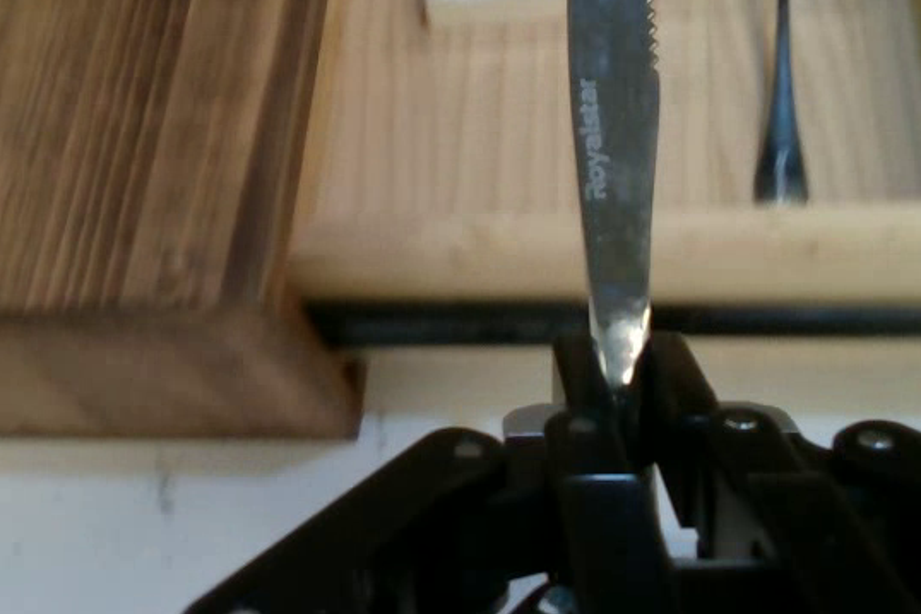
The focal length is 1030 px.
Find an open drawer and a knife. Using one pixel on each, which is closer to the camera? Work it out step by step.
Open drawer: at (454, 257), depth ≈ 36.0 cm
Knife: at (612, 110), depth ≈ 16.7 cm
Depths: 16.7 < 36.0
Answer: knife
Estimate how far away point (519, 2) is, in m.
0.502
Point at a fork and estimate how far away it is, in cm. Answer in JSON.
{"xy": [781, 9], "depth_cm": 47.7}
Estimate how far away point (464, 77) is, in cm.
50.2
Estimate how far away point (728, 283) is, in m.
0.359
